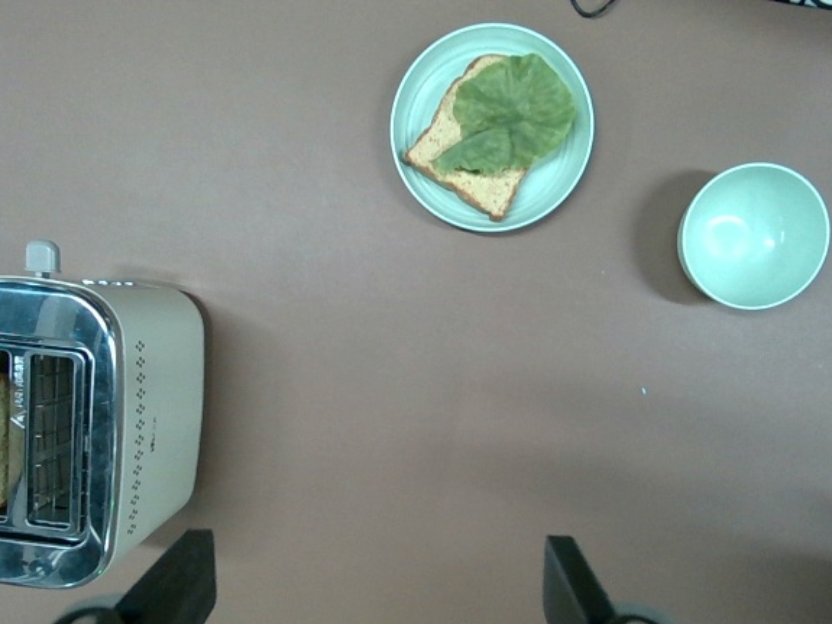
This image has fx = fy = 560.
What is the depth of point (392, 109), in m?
0.556
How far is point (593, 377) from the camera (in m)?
0.594
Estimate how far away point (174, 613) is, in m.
0.127
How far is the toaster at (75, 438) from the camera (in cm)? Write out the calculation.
Actual size ≈ 24.5 cm
Edges: (75, 283), (75, 585)
Size in the image = 585 - 283 = 302 px
Depth = focal length · actual size / size in the image = 560 · 24.5 / 302 = 45.4 cm
